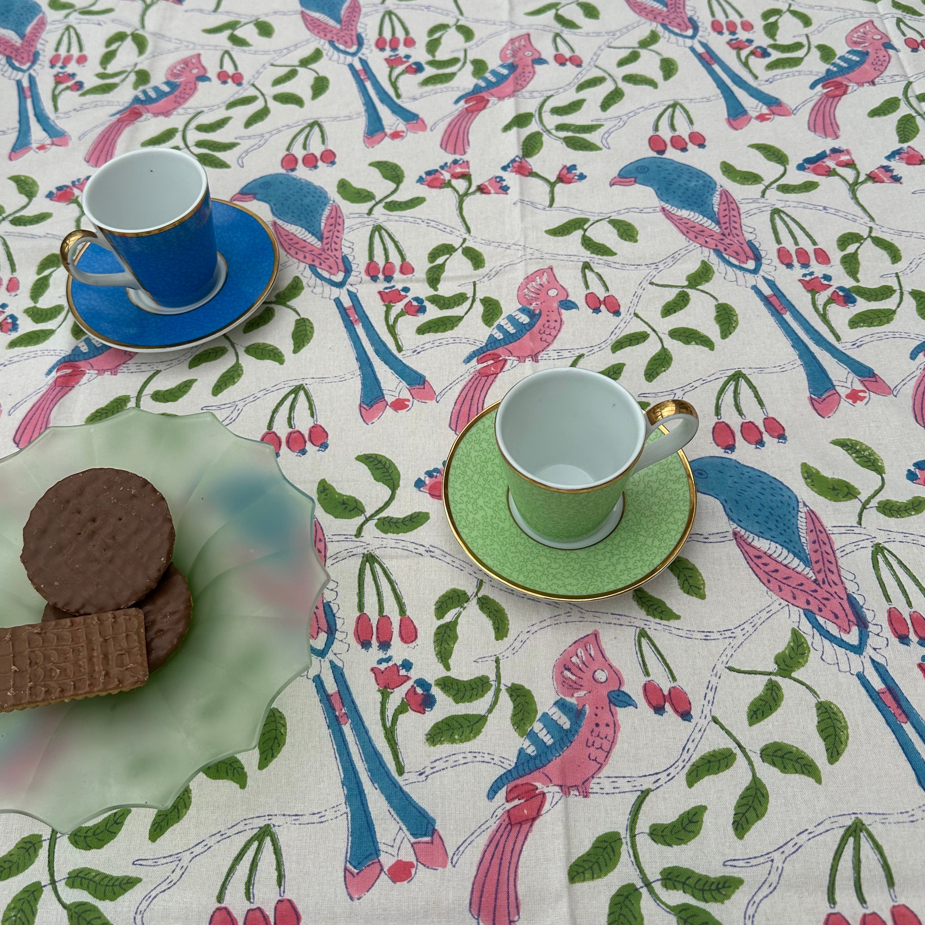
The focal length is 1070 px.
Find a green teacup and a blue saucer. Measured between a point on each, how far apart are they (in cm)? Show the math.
Green teacup: at (579, 451), depth ≈ 48.9 cm
Blue saucer: at (193, 324), depth ≈ 56.0 cm
Gap in the image plane ≈ 20.3 cm
Depth gap = 56.0 - 48.9 = 7.1 cm
Straight-line distance = √(gap in the image plane² + depth gap²) = √(20.3² + 7.1²) = 21.5 cm
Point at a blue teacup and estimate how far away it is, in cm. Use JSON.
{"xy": [152, 230], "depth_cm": 51.2}
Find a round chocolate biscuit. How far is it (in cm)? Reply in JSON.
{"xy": [98, 540], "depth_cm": 44.1}
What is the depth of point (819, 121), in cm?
63.4
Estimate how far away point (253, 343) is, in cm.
56.9
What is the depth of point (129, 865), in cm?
42.6
